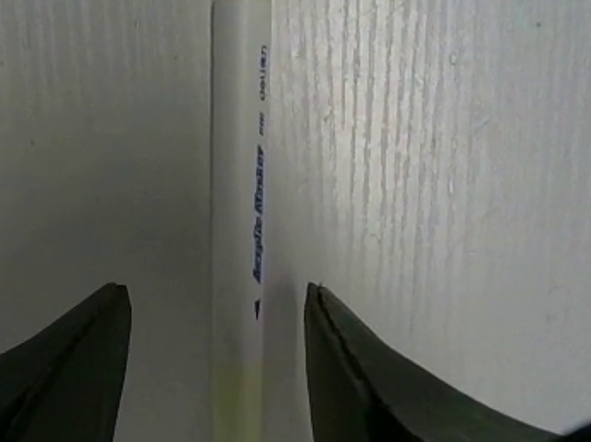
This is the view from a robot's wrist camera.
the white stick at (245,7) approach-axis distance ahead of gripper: 57 mm
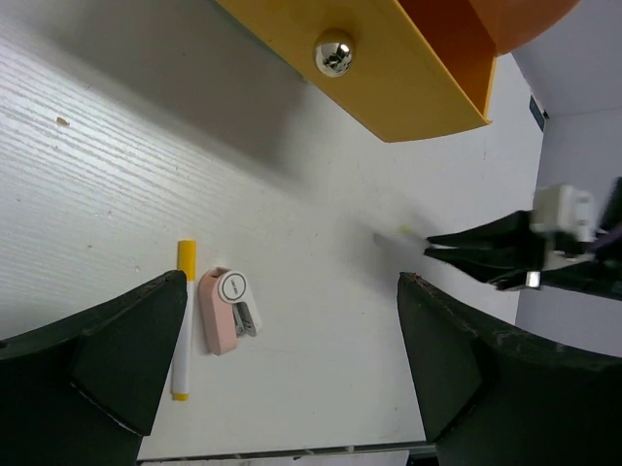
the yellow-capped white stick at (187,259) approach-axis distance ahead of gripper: 89 mm
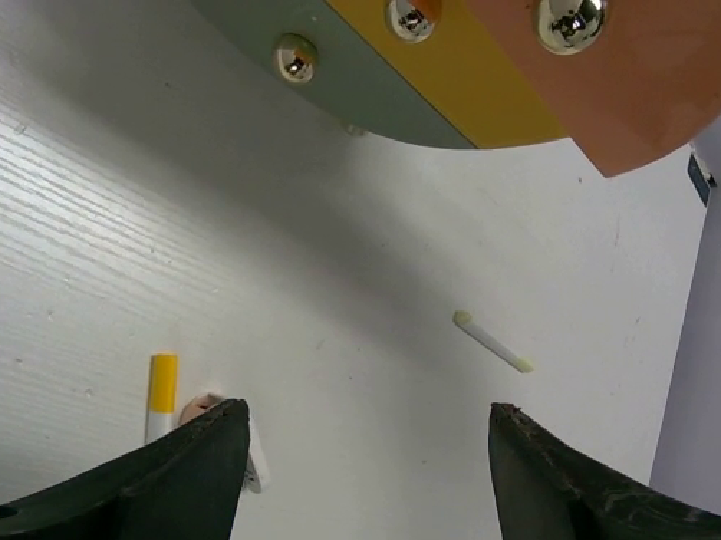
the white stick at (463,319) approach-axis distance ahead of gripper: 241 mm
